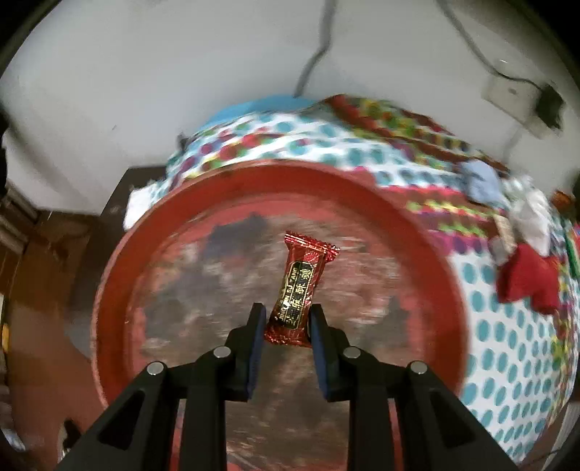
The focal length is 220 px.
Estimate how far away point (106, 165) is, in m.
0.484
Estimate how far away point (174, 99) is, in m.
0.295
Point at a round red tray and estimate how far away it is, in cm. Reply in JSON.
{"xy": [120, 275], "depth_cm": 16.6}
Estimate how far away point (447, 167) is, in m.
0.243
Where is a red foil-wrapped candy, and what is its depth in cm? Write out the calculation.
Position in the image: (301, 290)
Edges: (281, 344), (313, 238)
Apparent size = √((313 − 281)² + (344 − 238)²) = 111 px
Physical size ≈ 6.3 cm
Distance from the camera = focal length × physical size ÷ apparent size = 220 × 6.3 ÷ 111 = 12.5 cm
